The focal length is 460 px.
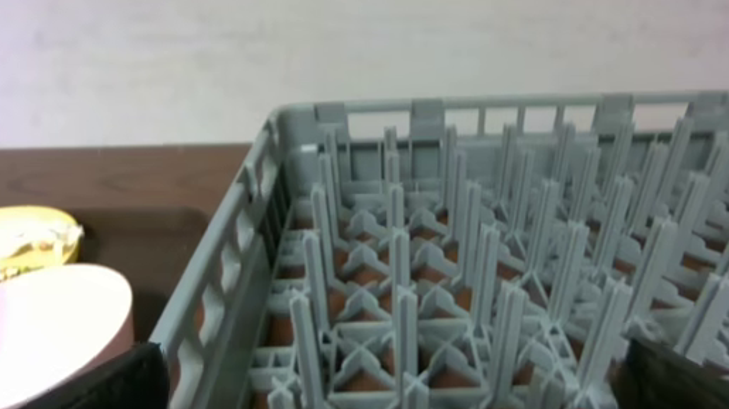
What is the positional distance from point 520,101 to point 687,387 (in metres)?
0.405

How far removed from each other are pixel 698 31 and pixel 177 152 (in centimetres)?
66.7

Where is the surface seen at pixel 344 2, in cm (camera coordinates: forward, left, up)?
(53.7, 2.2, 23.4)

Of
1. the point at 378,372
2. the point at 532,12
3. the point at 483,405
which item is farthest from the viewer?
the point at 532,12

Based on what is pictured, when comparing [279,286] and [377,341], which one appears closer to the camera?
[377,341]

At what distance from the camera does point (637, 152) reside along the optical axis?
0.460m

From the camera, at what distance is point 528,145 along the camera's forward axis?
0.454 meters

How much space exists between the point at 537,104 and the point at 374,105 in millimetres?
159

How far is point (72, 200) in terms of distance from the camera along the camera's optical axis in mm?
512

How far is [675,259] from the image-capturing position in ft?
1.122

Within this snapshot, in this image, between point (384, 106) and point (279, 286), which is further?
point (384, 106)

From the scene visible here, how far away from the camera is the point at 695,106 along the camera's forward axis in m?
0.442

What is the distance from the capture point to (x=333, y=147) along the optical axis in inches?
17.94

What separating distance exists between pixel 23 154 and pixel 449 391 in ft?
2.098

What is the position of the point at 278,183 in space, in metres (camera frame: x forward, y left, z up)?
(0.415, 0.077, 0.019)

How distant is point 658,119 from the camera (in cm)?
46.8

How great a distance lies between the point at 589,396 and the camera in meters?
0.253
